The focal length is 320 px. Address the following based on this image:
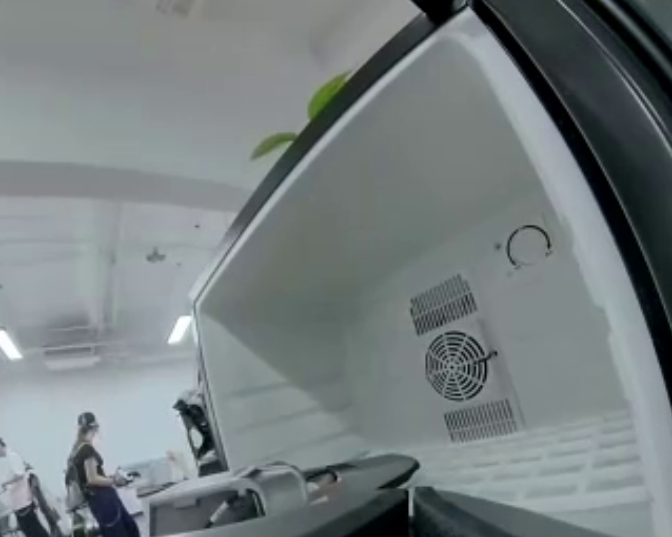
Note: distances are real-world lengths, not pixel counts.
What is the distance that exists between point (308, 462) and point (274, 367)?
0.122 metres

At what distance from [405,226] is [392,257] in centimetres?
6.0

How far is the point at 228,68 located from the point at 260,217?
82.91 inches

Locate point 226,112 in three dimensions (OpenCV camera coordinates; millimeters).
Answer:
(-609, -847, 1717)

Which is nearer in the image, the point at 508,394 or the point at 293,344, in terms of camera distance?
the point at 508,394

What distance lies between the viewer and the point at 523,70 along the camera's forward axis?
0.333 feet

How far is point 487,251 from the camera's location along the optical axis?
0.306m

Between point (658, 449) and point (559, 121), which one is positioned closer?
point (658, 449)

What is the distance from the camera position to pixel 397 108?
173 mm

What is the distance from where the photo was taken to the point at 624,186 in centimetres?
5.6

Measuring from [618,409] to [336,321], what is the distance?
368 mm

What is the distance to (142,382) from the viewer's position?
429.2 centimetres

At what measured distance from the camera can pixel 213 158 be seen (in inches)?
60.52

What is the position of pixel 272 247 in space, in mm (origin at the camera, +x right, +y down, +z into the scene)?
(-54, -18, 280)

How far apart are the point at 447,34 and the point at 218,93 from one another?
6.431 feet

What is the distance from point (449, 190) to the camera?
24.3cm

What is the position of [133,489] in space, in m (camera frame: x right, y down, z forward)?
(-1.880, 1.787, 2.239)

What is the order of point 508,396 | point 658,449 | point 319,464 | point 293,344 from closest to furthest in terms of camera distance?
1. point 658,449
2. point 508,396
3. point 319,464
4. point 293,344

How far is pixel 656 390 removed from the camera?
0.059 m

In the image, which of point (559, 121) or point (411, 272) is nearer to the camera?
point (559, 121)

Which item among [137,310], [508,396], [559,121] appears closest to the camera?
[559,121]

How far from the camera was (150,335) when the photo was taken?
182.60 inches

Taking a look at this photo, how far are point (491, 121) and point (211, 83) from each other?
2.011 m
